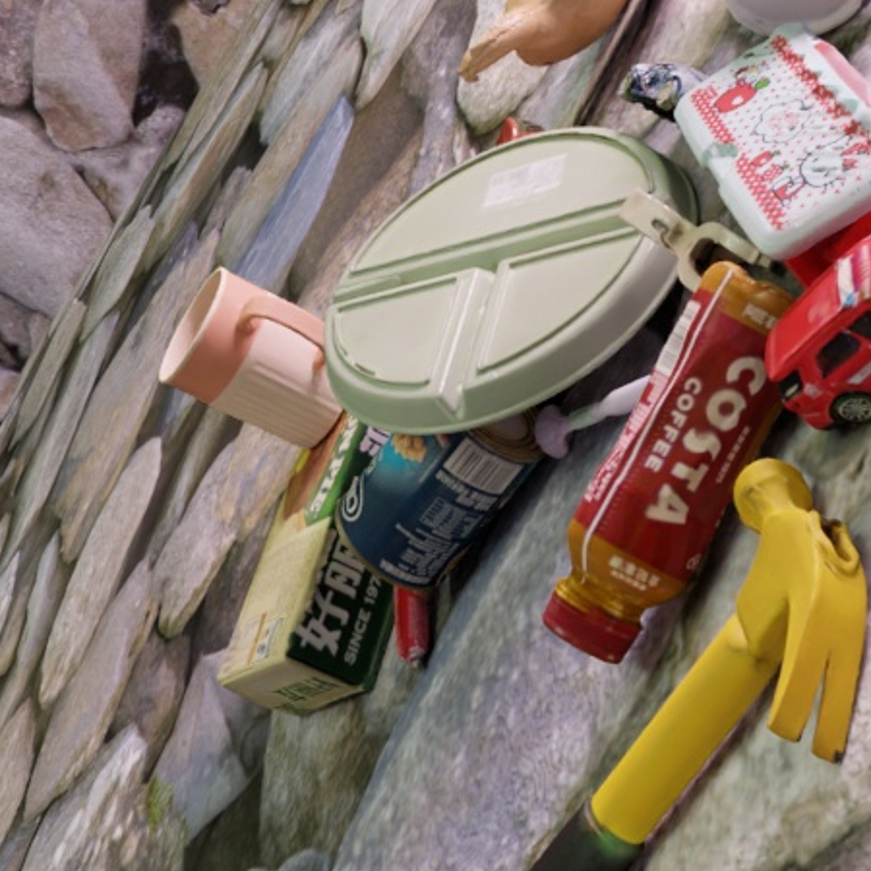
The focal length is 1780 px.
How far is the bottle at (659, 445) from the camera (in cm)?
76.4
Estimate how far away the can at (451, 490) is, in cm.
98.7
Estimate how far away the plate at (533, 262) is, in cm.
97.9
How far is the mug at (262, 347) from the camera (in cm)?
113.2
